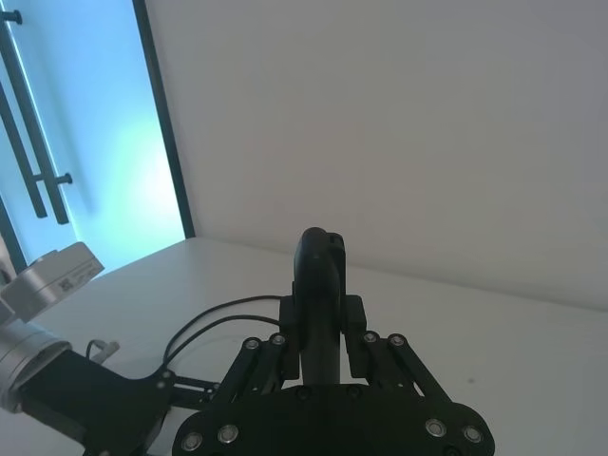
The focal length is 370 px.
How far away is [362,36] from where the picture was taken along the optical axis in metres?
0.520

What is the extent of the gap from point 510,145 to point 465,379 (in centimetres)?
29.1

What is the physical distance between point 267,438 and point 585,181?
49.7 cm

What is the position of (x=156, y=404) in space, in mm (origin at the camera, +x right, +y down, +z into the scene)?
(-121, 143, 299)

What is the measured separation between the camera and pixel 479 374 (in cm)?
39.0

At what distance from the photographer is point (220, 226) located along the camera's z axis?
829mm

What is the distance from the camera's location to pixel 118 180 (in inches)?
43.50

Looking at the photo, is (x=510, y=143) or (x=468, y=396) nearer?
(x=468, y=396)

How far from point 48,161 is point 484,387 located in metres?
1.439

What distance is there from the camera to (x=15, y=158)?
1.328 metres

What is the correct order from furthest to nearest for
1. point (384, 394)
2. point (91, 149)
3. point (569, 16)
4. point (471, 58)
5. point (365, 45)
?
point (91, 149) > point (365, 45) > point (471, 58) > point (569, 16) > point (384, 394)

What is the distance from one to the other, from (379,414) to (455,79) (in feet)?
1.562

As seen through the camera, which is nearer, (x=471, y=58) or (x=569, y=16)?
(x=569, y=16)

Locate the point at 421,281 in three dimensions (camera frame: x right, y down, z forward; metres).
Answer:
(0.175, 0.082, 0.566)

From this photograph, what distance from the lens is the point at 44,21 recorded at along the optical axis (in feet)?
3.352

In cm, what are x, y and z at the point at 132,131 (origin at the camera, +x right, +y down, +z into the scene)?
(-45.9, -25.5, 98.2)

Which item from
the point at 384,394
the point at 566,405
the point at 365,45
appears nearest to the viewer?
the point at 384,394

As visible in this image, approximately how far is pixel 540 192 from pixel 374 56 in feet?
0.933

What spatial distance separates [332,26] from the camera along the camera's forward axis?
53.7 centimetres

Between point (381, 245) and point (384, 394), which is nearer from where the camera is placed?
point (384, 394)

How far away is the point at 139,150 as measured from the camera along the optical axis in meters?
0.995

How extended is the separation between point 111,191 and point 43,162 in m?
0.349

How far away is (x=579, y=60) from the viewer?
15.84 inches
